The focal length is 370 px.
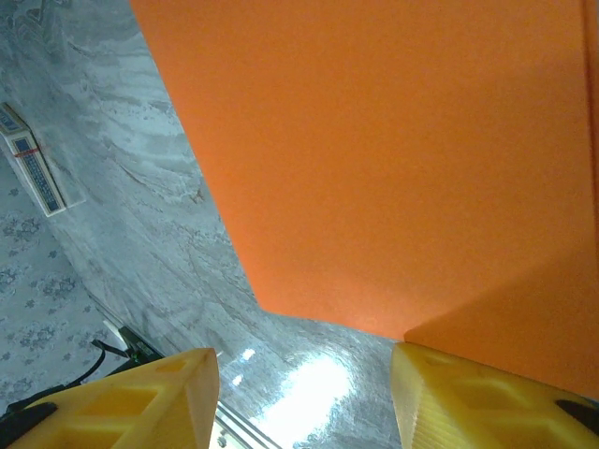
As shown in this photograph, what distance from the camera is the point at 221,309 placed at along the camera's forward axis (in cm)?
17.7

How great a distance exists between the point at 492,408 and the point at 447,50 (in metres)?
0.06

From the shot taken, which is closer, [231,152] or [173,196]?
[231,152]

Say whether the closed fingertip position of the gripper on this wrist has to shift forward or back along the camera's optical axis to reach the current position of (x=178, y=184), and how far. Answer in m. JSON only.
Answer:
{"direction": "forward", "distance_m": 0.049}

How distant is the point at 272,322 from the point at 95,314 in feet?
2.14

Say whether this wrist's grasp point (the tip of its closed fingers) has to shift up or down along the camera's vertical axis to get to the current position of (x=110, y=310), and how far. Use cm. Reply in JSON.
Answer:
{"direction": "down", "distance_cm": 8.8}

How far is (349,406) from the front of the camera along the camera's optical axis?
0.426ft

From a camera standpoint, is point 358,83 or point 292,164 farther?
point 292,164

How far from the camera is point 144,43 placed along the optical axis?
0.11m

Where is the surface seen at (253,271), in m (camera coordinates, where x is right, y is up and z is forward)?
(-0.017, -0.016, 0.128)

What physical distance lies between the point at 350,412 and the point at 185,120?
0.12 m

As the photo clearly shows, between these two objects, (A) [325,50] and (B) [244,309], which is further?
(B) [244,309]

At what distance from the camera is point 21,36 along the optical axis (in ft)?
0.64

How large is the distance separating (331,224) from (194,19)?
59 millimetres

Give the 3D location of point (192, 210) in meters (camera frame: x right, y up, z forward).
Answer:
(-0.043, 0.006, 0.145)

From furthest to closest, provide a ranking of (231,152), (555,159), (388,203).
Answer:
(231,152)
(388,203)
(555,159)

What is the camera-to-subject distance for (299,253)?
0.10 m

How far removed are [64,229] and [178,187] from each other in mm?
402

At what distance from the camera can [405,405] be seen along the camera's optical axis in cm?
8.3

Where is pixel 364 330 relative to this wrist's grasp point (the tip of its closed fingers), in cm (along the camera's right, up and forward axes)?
(1.6, 0.7, 0.6)

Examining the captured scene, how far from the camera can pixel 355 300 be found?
0.10 metres

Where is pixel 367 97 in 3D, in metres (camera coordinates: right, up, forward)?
(0.012, 0.023, 0.065)

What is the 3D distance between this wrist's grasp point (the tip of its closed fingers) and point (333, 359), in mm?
31

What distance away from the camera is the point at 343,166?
7.6cm

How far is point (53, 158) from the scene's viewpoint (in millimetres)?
292

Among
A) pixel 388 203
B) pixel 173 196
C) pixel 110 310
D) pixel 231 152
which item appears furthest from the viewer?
pixel 110 310

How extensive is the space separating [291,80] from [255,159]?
0.03 meters
